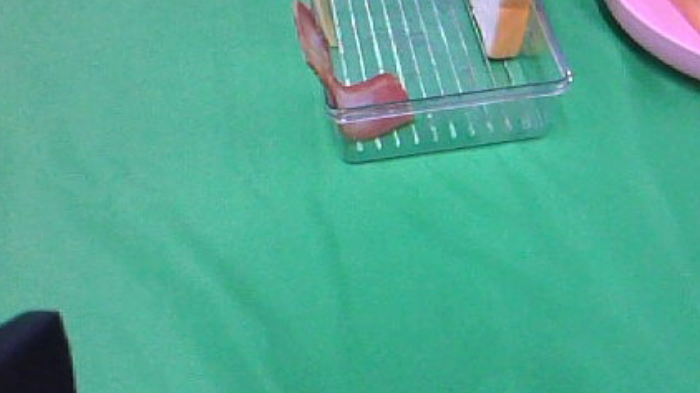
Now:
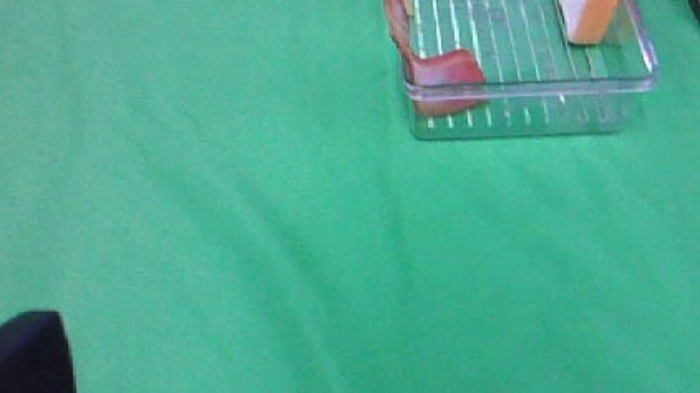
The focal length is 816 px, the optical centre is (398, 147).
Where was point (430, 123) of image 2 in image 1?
[359, 147]
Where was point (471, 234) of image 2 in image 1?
[406, 248]
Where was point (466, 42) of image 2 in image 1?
[390, 66]
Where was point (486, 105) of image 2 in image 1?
[412, 123]
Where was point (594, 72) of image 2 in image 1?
[514, 81]
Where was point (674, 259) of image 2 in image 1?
[604, 252]
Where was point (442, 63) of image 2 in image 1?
[366, 89]
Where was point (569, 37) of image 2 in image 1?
[488, 52]
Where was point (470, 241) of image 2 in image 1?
[405, 255]
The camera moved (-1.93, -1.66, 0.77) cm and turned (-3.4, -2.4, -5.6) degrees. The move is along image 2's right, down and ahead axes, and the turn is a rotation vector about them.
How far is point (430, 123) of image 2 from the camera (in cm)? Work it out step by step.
Match in image 1: (359, 147)
Lens distortion: small
Corrected for the turn = (359, 147) rotated by (3.4, 2.4, 5.6) degrees = (396, 96)
Shift in x = 396 - 430 = -34 px
Pixels from centre = 396 - 398 = -2 px
Depth = (focal length × move right - pixels from centre × move ahead) / shift = (816 × (-1.93) - (-2) × 0.77) / (-34) = (-1574.88 - (-1.54)) / (-34) = -1573.34 / (-34) = 46.3 cm
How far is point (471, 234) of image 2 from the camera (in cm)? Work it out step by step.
Match in image 1: (406, 248)
Lens distortion: small
Corrected for the turn = (406, 248) rotated by (3.4, 2.4, 5.6) degrees = (433, 201)
Shift in x = 433 - 471 = -38 px
Pixels from centre = 433 - 398 = 35 px
Depth = (focal length × move right - pixels from centre × move ahead) / shift = (816 × (-1.93) - 35 × 0.77) / (-38) = (-1574.88 - 26.95) / (-38) = -1601.83 / (-38) = 42.2 cm
